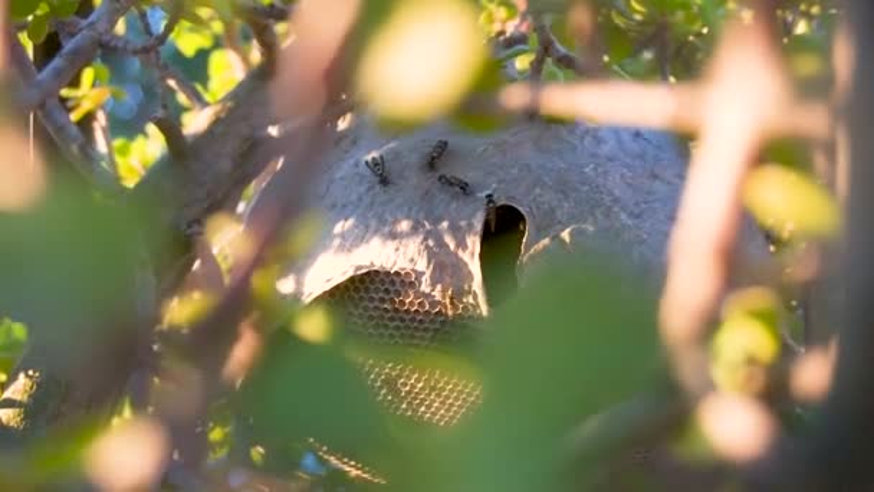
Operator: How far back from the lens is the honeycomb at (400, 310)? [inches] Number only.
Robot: 31.3
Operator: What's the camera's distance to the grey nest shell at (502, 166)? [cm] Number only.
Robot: 79.8
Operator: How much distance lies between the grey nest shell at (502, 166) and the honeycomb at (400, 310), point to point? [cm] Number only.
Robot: 6.8
